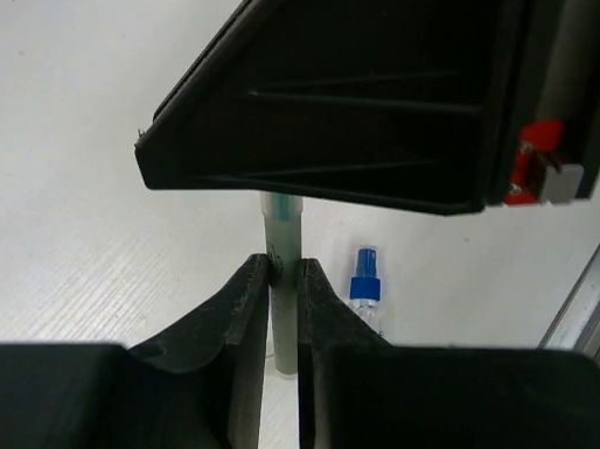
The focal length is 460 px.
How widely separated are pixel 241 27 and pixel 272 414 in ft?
0.987

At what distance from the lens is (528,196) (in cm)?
9.4

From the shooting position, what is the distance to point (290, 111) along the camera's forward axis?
97 mm

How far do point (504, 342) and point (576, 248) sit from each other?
0.103m

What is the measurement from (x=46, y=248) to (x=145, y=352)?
0.317 metres

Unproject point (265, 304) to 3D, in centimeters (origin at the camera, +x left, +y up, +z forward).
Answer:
(1.0, -2.3, 13.0)

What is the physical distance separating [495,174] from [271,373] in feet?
0.919

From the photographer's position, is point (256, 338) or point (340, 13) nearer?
point (340, 13)

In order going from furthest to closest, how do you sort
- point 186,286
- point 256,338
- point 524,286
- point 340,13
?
1. point 524,286
2. point 186,286
3. point 256,338
4. point 340,13

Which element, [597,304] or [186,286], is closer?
[186,286]

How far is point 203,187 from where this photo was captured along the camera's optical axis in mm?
110

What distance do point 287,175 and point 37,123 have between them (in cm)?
33.9

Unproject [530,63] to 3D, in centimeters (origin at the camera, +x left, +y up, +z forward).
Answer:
(-3.9, 2.7, 7.7)

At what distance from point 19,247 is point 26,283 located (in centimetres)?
2.8

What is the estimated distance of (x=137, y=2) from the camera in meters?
0.394

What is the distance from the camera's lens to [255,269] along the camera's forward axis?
0.423 feet

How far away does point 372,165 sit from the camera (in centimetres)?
10.4

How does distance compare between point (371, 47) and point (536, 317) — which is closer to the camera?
point (371, 47)

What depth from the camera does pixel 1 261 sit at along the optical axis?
338mm

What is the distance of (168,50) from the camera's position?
15.22 inches

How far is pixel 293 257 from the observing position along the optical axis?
0.148m

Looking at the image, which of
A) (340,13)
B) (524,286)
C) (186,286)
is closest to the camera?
(340,13)

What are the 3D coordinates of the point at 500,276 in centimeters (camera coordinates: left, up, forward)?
(-16.2, -4.2, 36.8)
